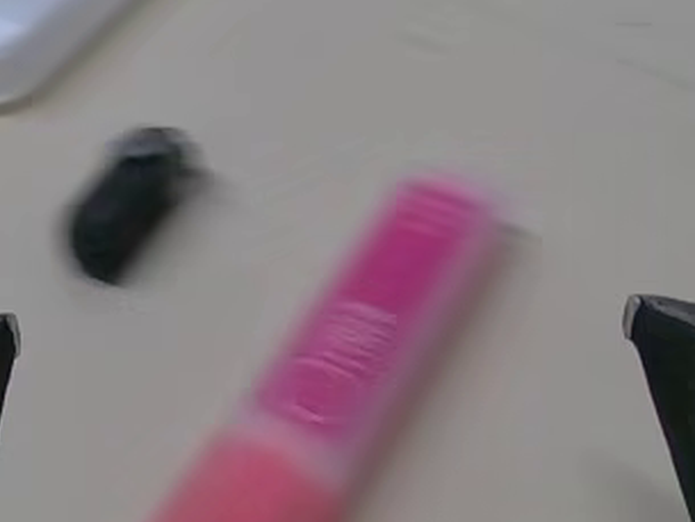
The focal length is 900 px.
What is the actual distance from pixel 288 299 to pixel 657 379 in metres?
0.105

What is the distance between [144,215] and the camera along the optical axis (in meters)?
0.201

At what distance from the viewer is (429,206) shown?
0.200 m

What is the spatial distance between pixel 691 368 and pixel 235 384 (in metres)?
0.106

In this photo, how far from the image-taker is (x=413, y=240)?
0.194m

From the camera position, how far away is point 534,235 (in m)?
0.208

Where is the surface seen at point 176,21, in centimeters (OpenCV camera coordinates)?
(-5.2, -7.3, 26.8)

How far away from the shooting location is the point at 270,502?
0.516 feet

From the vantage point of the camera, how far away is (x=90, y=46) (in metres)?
0.260

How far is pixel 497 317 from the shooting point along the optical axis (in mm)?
193

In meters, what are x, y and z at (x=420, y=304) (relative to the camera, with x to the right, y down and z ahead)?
(0.014, 0.009, 0.182)

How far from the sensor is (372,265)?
19.0 centimetres

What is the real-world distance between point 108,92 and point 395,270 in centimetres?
10.8

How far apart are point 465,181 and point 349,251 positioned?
36mm

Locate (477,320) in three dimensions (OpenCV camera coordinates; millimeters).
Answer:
(27, 12, 193)

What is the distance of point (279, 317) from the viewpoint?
0.193 metres
